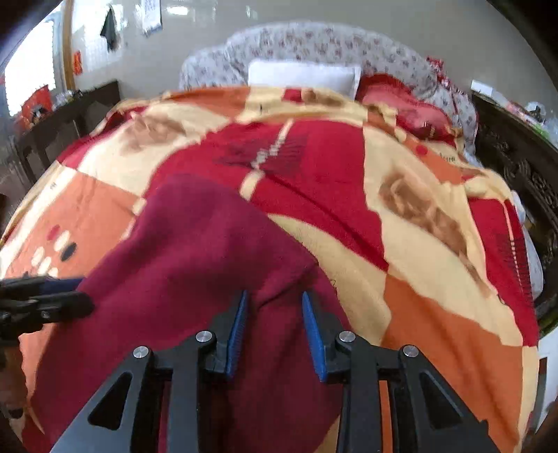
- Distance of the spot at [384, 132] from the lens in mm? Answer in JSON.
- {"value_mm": 318}
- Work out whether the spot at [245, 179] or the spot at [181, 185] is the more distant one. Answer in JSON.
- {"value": "spot at [245, 179]"}
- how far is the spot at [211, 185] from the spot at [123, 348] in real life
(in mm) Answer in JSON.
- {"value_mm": 130}
